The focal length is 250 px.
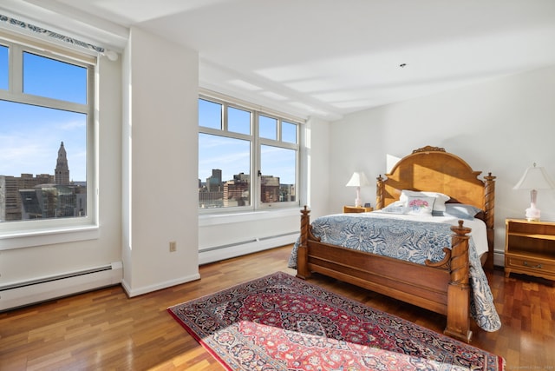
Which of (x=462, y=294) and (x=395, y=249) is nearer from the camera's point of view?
(x=462, y=294)

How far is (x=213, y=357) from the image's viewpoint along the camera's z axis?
1.58 m

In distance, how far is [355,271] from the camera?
2484 millimetres

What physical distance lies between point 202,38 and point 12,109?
6.00 ft

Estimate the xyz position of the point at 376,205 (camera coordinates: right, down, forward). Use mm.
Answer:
(1685, 338, 4316)

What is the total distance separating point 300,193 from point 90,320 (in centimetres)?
370

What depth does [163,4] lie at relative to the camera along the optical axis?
2.05m

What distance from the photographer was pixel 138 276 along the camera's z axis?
96.2 inches

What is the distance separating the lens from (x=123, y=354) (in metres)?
1.61

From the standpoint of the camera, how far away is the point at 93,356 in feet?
5.19

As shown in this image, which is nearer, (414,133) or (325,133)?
(414,133)

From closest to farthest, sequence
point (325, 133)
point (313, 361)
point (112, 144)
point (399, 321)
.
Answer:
point (313, 361)
point (399, 321)
point (112, 144)
point (325, 133)

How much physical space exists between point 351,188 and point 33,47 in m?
4.65

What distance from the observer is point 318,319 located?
2004mm

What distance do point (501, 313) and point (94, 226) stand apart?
151 inches

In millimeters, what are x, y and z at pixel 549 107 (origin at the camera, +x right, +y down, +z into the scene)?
(3225, -926, 3018)

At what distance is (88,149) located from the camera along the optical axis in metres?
2.66

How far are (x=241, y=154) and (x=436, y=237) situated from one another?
293 cm

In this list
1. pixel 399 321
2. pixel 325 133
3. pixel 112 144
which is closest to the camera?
pixel 399 321

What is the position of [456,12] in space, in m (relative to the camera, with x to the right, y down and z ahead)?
(1.48, -1.42, 2.10)

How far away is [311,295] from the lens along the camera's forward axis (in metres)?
2.41

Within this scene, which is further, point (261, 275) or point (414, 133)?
point (414, 133)

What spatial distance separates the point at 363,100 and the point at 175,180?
3.23 m
